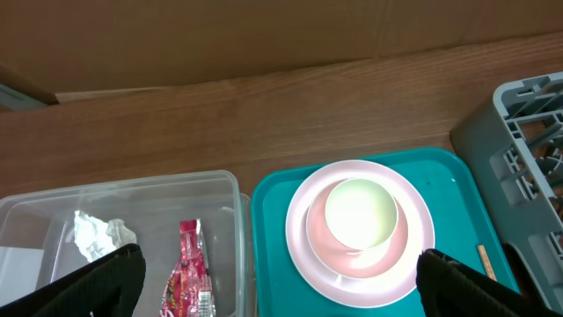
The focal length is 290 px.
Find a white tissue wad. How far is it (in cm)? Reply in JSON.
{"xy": [100, 237], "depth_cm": 37.5}
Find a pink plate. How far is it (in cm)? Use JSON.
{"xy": [374, 291], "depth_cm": 33.7}
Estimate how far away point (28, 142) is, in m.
0.523
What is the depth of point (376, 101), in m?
0.462
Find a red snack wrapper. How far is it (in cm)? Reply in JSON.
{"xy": [188, 300], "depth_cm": 35.9}
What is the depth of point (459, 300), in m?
0.074
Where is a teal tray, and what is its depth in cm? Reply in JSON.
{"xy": [433, 168], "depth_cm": 40.4}
